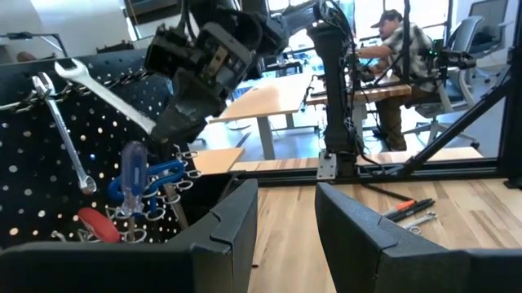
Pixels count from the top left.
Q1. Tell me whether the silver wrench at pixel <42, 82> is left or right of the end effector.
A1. Left.

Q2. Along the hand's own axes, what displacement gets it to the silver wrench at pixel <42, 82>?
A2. Left: 22.9 cm, up: 2.9 cm, forward: 16.8 cm.

